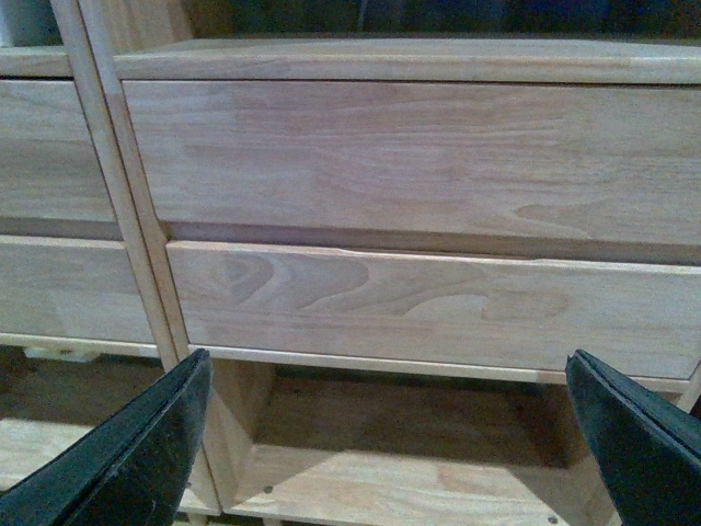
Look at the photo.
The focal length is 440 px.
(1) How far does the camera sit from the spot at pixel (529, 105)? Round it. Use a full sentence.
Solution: The spot at pixel (529, 105) lies at roughly 34 centimeters from the camera.
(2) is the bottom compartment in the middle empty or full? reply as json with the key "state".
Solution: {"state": "empty"}
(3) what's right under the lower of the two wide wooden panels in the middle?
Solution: an open wooden compartment
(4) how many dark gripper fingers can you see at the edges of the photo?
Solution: two
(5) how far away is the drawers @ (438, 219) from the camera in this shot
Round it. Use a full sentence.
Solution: The distance from the camera to the drawers @ (438, 219) is 40 centimeters.
